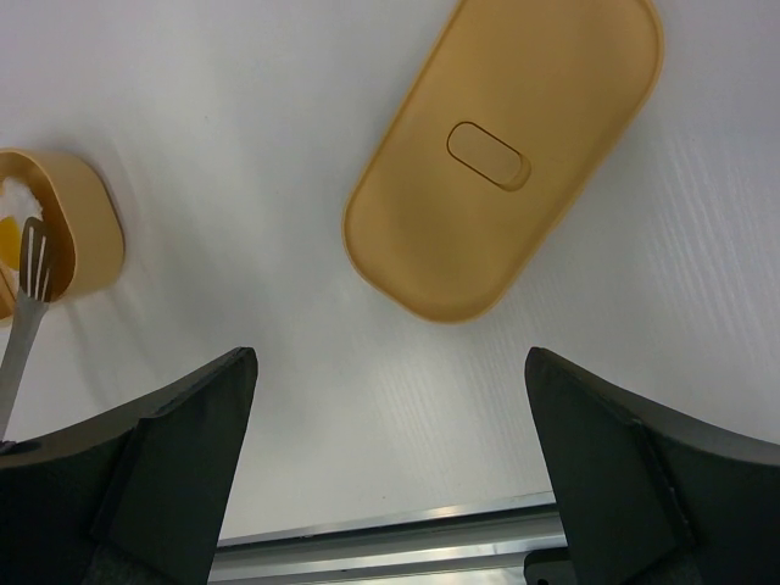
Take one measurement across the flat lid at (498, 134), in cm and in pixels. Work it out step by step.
True span ≈ 10.1 cm
Endpoints: (417, 80), (580, 189)
Span in pixels = √((580 − 417)² + (189 − 80)²) = 196 px
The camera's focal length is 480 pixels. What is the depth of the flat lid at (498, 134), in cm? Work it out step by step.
Distance = focal length × true span / span in pixels = 480 × 10.1 / 196 = 24.7 cm
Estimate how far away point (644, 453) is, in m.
0.080
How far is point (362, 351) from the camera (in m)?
0.299
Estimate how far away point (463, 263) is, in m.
0.263
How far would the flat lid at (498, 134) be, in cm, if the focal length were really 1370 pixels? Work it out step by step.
Distance = focal length × true span / span in pixels = 1370 × 10.1 / 196 = 70.6 cm
